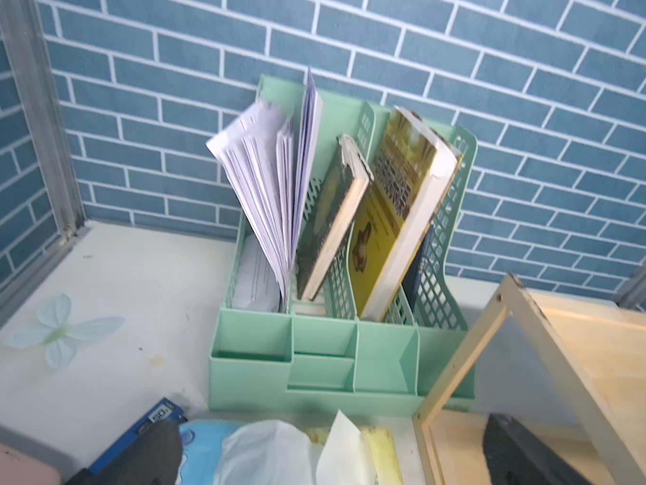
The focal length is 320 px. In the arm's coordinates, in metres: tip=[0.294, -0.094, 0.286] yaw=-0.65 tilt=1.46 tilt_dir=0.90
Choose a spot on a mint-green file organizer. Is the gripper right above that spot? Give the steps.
Mint-green file organizer: at (318, 346)
Spot straight below the gripper: below the image
Error right in the image ≈ 0.042 m
Error up in the image ≈ 0.223 m
Image right, in the arm's axes = (cos(yaw), sin(yaw)) = (cos(-0.65), sin(-0.65)) = (0.796, -0.605)
Image up, in the arm's axes = (-sin(yaw), cos(yaw)) = (0.605, 0.796)
Move = error right · image right + error up · image up = 0.042 · (0.796, -0.605) + 0.223 · (0.605, 0.796) = (0.168, 0.152) m
Goal = tip + move = (0.294, -0.094) + (0.168, 0.152) = (0.462, 0.058) m
Length of the move = √(0.168² + 0.152²) = 0.227 m
Lined up (within 0.02 m)? 0.227 ≥ 0.02, so no
